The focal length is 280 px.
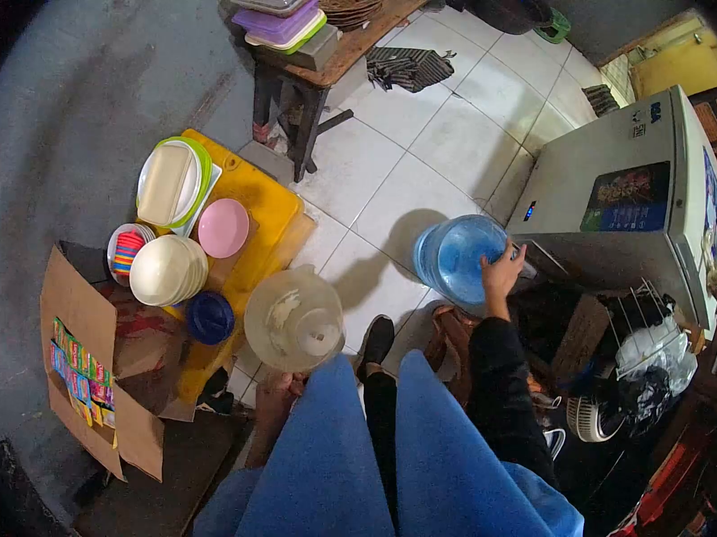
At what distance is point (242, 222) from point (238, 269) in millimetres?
122

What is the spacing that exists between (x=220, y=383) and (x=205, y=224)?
2.726 feet

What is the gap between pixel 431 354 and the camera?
35.45 inches

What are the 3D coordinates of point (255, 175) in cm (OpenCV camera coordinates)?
(-24.9, -22.5, 60.5)

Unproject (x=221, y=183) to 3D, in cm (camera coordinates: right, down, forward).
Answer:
(-33.7, -21.0, 59.8)

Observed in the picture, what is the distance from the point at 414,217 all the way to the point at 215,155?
734mm

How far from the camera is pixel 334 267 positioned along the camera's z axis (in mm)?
1104

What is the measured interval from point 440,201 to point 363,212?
0.32m

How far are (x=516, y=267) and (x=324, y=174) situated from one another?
0.81 meters

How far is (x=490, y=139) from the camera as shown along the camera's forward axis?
104.4cm

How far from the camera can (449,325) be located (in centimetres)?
93.3

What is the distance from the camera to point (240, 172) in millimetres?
603

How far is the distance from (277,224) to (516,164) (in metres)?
1.09

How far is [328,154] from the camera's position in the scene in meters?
1.06

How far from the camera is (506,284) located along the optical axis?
0.51 metres

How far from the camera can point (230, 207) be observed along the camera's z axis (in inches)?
23.37

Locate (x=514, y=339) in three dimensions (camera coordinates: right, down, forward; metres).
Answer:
(0.277, 0.126, 0.422)

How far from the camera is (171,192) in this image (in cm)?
50.2
